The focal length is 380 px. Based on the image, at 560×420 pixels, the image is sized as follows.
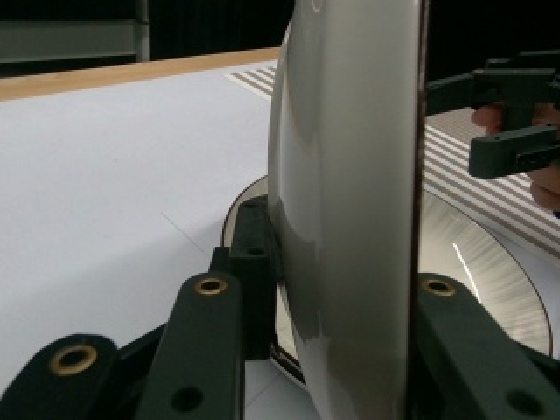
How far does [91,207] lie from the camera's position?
0.833ft

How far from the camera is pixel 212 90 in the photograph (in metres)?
0.448

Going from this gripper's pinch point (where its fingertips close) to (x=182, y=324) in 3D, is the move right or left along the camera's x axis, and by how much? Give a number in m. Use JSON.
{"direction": "left", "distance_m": 0.021}

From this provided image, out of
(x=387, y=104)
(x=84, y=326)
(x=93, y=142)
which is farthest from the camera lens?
(x=93, y=142)

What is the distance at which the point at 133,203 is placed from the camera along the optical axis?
0.873ft

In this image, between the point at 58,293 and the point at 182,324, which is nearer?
the point at 182,324

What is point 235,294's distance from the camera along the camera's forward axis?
7.2 cm

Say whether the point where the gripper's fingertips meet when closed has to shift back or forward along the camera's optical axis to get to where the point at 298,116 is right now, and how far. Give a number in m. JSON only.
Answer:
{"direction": "back", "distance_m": 0.043}

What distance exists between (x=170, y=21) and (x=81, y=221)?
1.730 metres

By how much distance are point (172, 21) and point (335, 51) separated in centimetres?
191.1

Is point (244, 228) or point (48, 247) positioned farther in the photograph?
point (48, 247)

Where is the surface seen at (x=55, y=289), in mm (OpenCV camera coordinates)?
(-121, 43, 199)

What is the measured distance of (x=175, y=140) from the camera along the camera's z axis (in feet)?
1.128

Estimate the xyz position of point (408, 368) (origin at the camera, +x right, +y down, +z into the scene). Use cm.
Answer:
(2.1, 2.6, 6.3)

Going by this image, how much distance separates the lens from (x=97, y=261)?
0.220 metres

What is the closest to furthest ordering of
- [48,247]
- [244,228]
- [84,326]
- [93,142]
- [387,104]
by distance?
[387,104] → [244,228] → [84,326] → [48,247] → [93,142]

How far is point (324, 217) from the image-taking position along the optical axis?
61 millimetres

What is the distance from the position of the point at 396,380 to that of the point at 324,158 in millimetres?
39

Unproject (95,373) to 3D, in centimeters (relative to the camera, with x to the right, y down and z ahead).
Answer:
(-2.8, 2.4, 5.5)

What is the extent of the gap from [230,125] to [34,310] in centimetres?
25.6

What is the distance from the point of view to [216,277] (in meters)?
0.078

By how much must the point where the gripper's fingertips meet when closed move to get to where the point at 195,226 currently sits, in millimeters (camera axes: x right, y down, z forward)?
(-64, 4, 147)

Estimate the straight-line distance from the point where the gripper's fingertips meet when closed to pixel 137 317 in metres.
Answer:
0.126

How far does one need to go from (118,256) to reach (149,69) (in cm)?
34.0

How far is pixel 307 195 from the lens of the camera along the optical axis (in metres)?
0.068

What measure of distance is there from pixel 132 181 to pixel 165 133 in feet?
0.263
